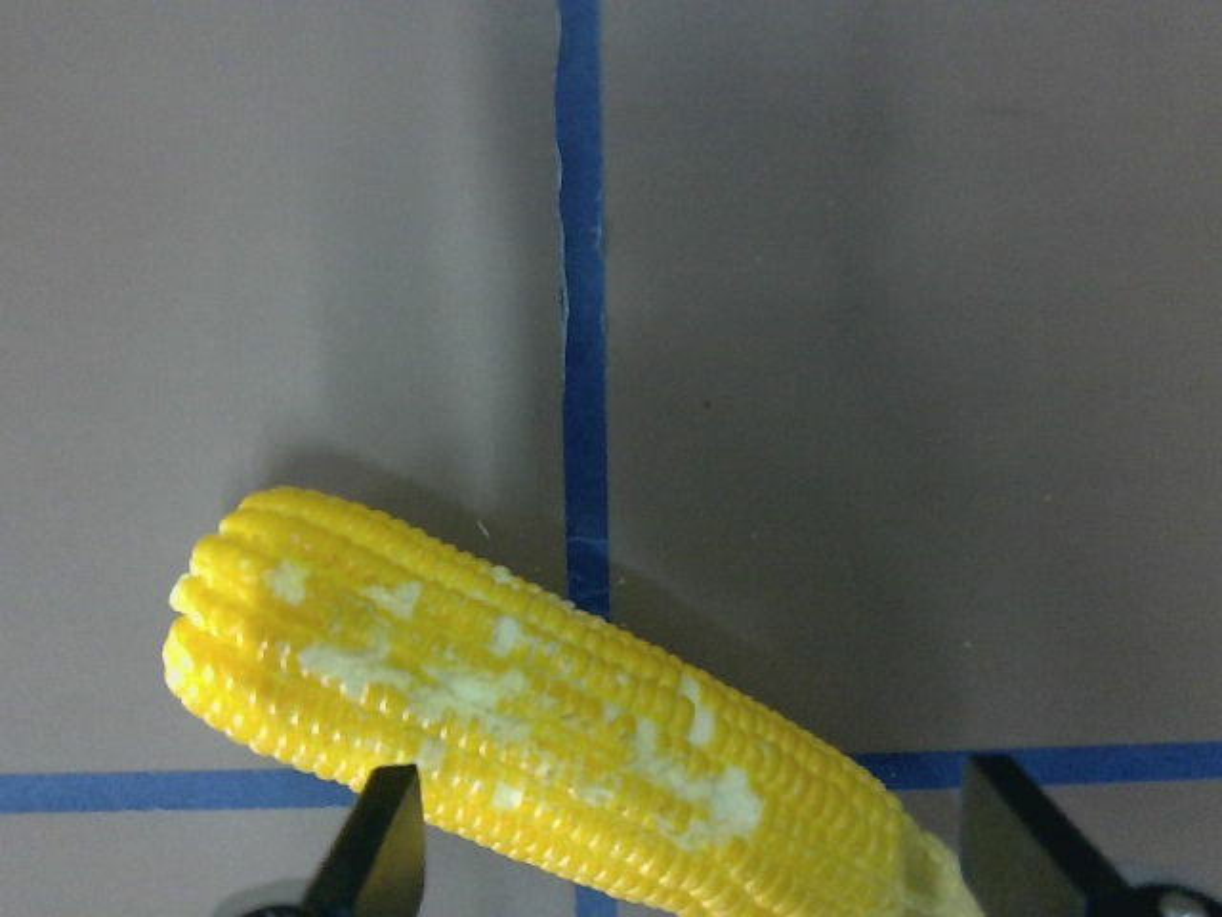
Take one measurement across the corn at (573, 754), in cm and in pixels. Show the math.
Real size: about 4.8 cm
Opposite edges: (529, 862), (624, 633)
Size in pixels = sqrt((624 - 529)^2 + (862 - 633)^2) = 248 px
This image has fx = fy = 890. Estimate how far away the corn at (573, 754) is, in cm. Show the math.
Depth = focal length * real size / size in pixels = 890 * 4.8 / 248 = 17.2 cm
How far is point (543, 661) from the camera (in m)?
0.170
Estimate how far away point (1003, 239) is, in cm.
20.1
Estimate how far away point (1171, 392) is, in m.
0.206
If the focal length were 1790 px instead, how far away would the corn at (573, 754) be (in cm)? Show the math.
Depth = focal length * real size / size in pixels = 1790 * 4.8 / 248 = 34.6 cm
